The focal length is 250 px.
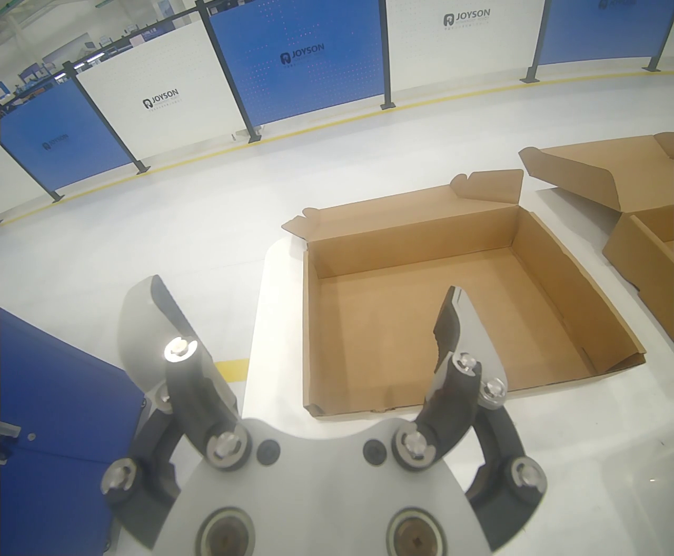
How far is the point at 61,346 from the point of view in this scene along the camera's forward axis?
80.1 centimetres

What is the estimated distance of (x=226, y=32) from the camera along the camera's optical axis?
2.082 m

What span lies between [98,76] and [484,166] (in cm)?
361.1

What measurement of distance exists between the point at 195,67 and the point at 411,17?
204.1 centimetres

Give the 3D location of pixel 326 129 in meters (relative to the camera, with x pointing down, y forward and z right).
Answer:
(-1.572, 2.638, 0.000)

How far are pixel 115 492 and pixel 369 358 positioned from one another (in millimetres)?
280

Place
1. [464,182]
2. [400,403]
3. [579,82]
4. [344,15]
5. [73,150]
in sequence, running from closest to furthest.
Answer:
[400,403]
[464,182]
[344,15]
[579,82]
[73,150]

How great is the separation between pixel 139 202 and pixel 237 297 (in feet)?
6.402

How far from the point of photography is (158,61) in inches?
86.88

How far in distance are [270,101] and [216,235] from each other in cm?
174.2

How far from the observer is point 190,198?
7.587 ft

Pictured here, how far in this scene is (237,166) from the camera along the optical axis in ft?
8.283

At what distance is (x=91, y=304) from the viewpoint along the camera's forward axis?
165.1 cm

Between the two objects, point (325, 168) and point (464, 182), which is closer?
point (464, 182)

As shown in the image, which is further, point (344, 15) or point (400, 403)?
point (344, 15)

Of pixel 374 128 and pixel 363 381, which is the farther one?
pixel 374 128

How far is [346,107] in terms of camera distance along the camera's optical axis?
270.4 centimetres

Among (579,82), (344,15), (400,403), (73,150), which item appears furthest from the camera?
(73,150)

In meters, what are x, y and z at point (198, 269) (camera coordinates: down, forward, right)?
(-0.053, 1.651, -0.848)

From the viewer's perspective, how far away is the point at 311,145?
2.461m

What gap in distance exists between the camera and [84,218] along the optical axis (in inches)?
101.05

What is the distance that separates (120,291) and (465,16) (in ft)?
11.822

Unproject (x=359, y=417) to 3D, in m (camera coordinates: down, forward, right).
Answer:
(0.153, 0.272, 0.036)
